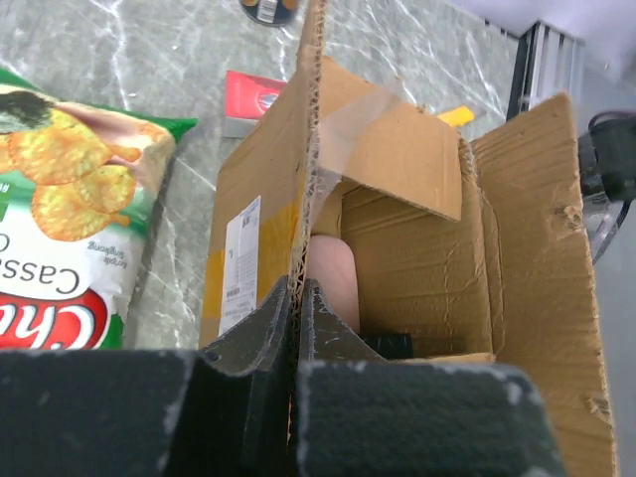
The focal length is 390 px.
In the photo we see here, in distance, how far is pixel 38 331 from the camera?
274 millimetres

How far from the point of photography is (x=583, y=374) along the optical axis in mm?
230

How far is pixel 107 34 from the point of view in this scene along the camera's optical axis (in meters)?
0.419

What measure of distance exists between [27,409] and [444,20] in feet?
2.182

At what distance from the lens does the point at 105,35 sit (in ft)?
1.371

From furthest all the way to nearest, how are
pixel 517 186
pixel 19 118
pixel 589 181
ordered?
pixel 589 181
pixel 19 118
pixel 517 186

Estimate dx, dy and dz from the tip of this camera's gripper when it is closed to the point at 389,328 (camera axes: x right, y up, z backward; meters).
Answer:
(0.072, -0.062, -0.204)

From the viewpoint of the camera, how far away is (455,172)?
295 mm

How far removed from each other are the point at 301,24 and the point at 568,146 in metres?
0.372

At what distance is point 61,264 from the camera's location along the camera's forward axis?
0.284 metres

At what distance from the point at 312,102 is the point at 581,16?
0.669 m

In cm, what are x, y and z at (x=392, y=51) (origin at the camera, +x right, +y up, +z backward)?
(10.2, 25.6, -52.2)

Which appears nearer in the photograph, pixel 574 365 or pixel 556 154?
pixel 574 365

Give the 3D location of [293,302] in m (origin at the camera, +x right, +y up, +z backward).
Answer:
(-0.007, -0.019, -0.119)

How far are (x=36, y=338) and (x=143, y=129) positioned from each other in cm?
18.2

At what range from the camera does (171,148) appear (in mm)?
363

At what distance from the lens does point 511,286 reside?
0.271 metres

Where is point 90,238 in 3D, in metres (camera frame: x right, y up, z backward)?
(-0.173, 0.002, -0.296)

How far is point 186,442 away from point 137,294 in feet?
1.217

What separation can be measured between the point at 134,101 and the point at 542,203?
39.6 cm

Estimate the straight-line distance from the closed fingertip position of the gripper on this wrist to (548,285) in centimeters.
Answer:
18.7

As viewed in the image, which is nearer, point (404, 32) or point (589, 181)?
point (589, 181)

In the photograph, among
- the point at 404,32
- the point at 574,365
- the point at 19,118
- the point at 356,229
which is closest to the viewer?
the point at 574,365

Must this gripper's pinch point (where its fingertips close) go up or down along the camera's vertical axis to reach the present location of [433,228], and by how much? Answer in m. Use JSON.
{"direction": "up", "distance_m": 0.028}

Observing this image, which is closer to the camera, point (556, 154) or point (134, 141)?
point (556, 154)

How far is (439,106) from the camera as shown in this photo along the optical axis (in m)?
0.522

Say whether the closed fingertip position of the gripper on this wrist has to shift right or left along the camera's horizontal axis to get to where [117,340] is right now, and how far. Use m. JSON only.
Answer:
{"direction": "left", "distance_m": 0.156}
